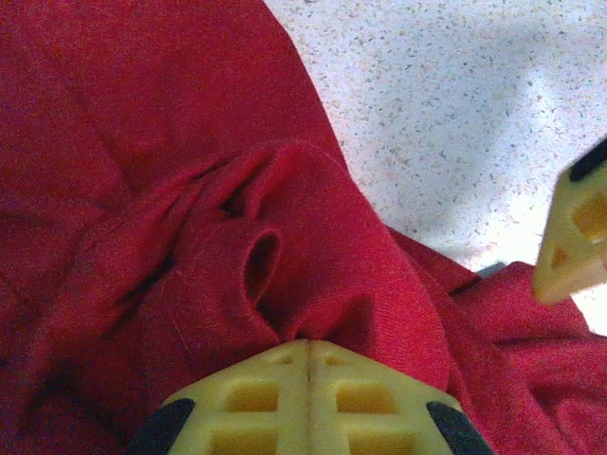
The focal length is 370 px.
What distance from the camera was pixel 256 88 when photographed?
0.586ft

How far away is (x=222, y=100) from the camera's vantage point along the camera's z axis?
173 mm

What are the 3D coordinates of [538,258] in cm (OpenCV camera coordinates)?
(7.0, 0.9, 10.9)

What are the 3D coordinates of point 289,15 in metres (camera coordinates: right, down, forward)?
(-0.008, -0.117, 0.203)

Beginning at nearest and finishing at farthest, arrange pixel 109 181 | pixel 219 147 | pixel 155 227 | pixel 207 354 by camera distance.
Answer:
pixel 207 354
pixel 155 227
pixel 109 181
pixel 219 147

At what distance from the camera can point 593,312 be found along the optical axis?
198mm

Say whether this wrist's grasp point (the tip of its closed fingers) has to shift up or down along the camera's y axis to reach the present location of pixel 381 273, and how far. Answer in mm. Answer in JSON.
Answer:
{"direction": "up", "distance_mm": 23}

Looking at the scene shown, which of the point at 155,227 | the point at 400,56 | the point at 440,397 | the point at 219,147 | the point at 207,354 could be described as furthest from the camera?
the point at 400,56

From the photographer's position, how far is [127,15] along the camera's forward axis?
0.172 meters

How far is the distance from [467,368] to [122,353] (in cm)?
12.5

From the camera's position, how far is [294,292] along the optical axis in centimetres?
8.9

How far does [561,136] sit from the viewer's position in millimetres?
221

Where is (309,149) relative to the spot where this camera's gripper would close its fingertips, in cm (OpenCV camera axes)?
(0.0, -5.6, 1.0)

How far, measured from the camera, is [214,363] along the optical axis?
8.7cm

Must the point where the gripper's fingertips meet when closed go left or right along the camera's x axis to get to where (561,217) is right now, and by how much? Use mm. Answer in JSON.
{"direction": "right", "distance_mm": 72}

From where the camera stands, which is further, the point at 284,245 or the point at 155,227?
the point at 155,227

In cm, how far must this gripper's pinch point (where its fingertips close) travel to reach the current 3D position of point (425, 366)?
3.1

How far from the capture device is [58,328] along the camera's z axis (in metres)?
0.112

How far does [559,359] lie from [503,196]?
0.286 feet

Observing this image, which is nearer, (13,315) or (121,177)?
(13,315)

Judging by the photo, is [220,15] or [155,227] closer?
[155,227]

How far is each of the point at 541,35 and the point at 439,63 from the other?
80 millimetres

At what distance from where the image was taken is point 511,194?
0.205 m

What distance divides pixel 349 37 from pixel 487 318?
0.539 ft

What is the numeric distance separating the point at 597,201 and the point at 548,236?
15mm

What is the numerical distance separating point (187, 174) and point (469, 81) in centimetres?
18.2

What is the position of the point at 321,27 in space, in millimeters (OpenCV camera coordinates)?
(10, -112, 206)
